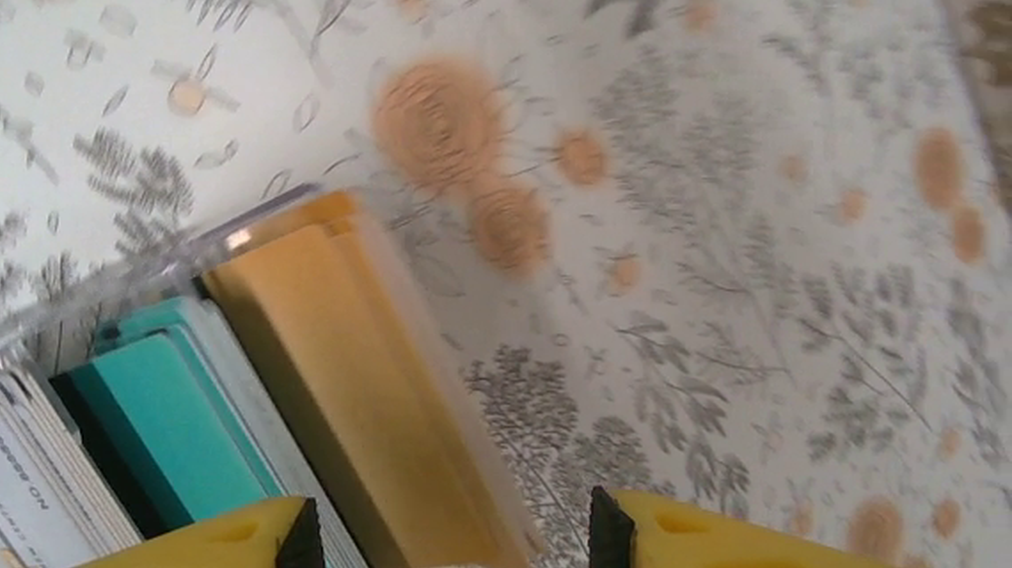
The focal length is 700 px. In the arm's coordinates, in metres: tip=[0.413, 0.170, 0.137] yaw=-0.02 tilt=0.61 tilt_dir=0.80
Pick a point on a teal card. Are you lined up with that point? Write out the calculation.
Teal card: pixel (180, 425)
Where the gripper would land, going straight down: (323, 424)
Error right in the image ≈ -0.029 m
Error up in the image ≈ 0.002 m
Image right, in the arm's axes = (cos(yaw), sin(yaw)) = (cos(-0.02), sin(-0.02)) = (1.000, -0.020)
Image up, in the arm's axes = (-sin(yaw), cos(yaw)) = (0.020, 1.000)
Move = error right · image right + error up · image up = -0.029 · (1.000, -0.020) + 0.002 · (0.020, 1.000) = (-0.029, 0.003) m
Goal = tip + move = (0.413, 0.170) + (-0.029, 0.003) = (0.384, 0.173) m
Distance to move = √((-0.029)² + 0.003²) = 0.029 m
Lined up (within 0.02 m)? 0.029 ≥ 0.02, so no
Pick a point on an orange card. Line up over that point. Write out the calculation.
Orange card: pixel (357, 389)
Where the gripper would land, going straight down: (323, 424)
Error right in the image ≈ 0.006 m
Error up in the image ≈ 0.008 m
Image right, in the arm's axes = (cos(yaw), sin(yaw)) = (cos(-0.02), sin(-0.02)) = (1.000, -0.020)
Image up, in the arm's axes = (-sin(yaw), cos(yaw)) = (0.020, 1.000)
Move = error right · image right + error up · image up = 0.006 · (1.000, -0.020) + 0.008 · (0.020, 1.000) = (0.006, 0.008) m
Goal = tip + move = (0.413, 0.170) + (0.006, 0.008) = (0.419, 0.178) m
Distance to move = √(0.006² + 0.008²) = 0.010 m
Lined up before moving (within 0.02 m)? 0.010 < 0.02, so yes
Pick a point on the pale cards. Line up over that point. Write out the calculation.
Pale cards: pixel (38, 458)
Where the gripper would land, going straight down: (323, 424)
Error right in the image ≈ -0.055 m
Error up in the image ≈ -0.002 m
Image right, in the arm's axes = (cos(yaw), sin(yaw)) = (cos(-0.02), sin(-0.02)) = (1.000, -0.020)
Image up, in the arm's axes = (-sin(yaw), cos(yaw)) = (0.020, 1.000)
Move = error right · image right + error up · image up = -0.055 · (1.000, -0.020) + (-0.002) · (0.020, 1.000) = (-0.055, -0.001) m
Goal = tip + move = (0.413, 0.170) + (-0.055, -0.001) = (0.358, 0.169) m
Distance to move = √((-0.055)² + (-0.001)²) = 0.055 m
Lined up before moving (within 0.02 m)? 0.055 ≥ 0.02, so no
